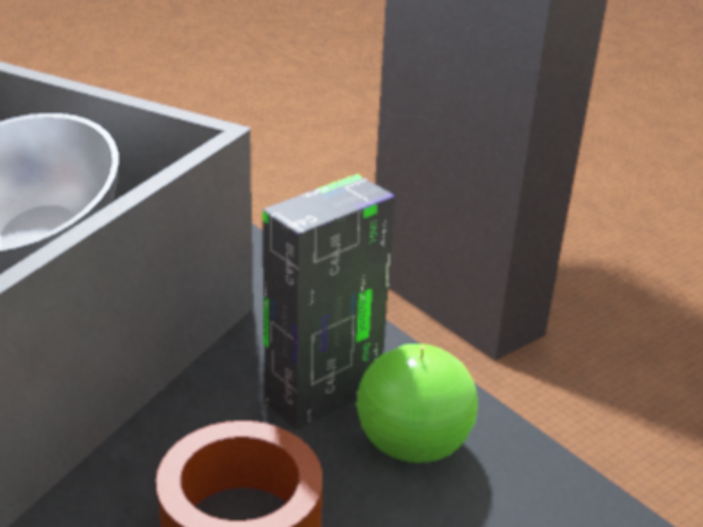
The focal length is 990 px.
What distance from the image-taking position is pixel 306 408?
0.726 meters

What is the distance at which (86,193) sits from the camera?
31.66 inches

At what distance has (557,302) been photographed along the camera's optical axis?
240.4 cm

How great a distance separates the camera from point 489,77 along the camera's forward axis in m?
1.939

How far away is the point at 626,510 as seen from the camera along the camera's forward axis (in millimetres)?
680

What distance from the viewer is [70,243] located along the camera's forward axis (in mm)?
618

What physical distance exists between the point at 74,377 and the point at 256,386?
162 mm

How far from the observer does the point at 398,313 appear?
2.339m

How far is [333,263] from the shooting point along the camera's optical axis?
0.675 m

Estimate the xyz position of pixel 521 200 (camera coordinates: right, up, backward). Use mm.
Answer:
(332, 122, -1985)

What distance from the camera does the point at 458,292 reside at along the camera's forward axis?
7.266ft

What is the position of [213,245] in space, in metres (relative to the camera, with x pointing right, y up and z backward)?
(-0.108, 0.014, -0.772)

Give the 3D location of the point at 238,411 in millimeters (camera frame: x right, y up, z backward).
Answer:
(-85, -112, -746)
